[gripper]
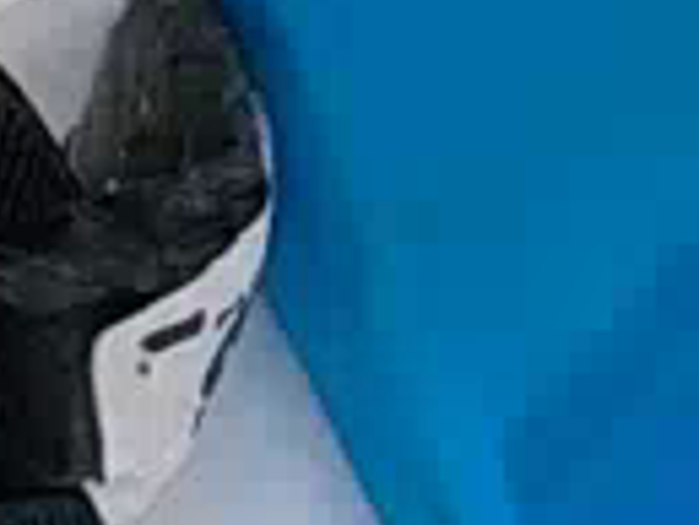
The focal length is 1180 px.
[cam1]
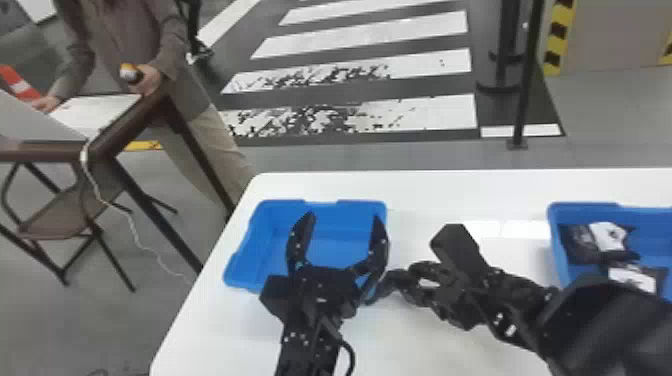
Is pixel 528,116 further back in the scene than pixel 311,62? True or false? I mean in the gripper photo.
true
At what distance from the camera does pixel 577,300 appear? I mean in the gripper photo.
It's roughly 14.2 inches from the lens.
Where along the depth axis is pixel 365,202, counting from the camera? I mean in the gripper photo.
I'd say 8.4 inches.
